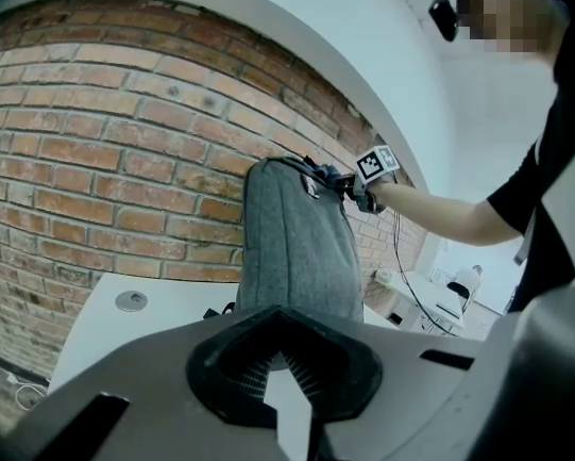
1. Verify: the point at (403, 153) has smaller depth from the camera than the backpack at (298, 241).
nope
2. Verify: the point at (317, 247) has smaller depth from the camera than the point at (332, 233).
yep
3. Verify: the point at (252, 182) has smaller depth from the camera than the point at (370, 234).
yep
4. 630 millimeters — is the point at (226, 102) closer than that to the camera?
yep
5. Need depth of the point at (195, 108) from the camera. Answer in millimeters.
261 millimeters
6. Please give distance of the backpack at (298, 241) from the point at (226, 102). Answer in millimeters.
350 millimeters
